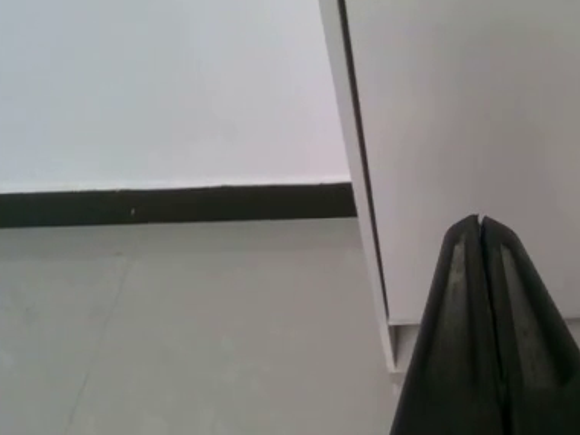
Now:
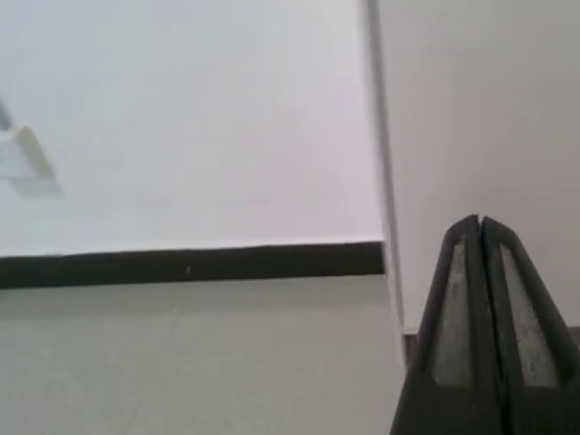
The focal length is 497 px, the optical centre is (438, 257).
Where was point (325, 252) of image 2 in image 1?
[295, 194]
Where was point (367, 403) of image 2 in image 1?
[344, 385]
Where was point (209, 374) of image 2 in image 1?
[162, 345]
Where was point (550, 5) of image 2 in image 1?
out of view
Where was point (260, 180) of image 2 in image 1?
[203, 109]
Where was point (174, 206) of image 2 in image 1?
[99, 139]
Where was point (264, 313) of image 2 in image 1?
[225, 268]
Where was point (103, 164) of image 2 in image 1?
out of view
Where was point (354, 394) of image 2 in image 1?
[330, 373]
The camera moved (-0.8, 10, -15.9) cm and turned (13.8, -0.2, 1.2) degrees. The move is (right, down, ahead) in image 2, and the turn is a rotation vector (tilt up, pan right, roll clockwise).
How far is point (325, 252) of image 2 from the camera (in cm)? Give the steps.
In image 1: (295, 194)
Lens distortion: small
Corrected for the turn = (295, 194) rotated by (-13.8, 0.2, -1.2) degrees = (297, 317)
Parallax in y = 317 - 252 = 65 px
Pixels from centre = 317 - 257 = 60 px
Depth = (focal length · move down - pixels from centre · move ahead) / parallax = (497 · 10 - 60 · (-15.9)) / 65 = (4970 - (-954)) / 65 = 5924 / 65 = 91.1 cm
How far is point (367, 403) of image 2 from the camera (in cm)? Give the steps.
In image 1: (344, 385)
Lens distortion: small
Corrected for the turn = (344, 385) rotated by (-13.8, 0.2, -1.2) degrees = (341, 526)
Parallax in y = 526 - 403 = 123 px
Pixels from centre = 526 - 257 = 269 px
Depth = (focal length · move down - pixels from centre · move ahead) / parallax = (497 · 10 - 269 · (-15.9)) / 123 = (4970 - (-4277.1)) / 123 = 9247.1 / 123 = 75.2 cm
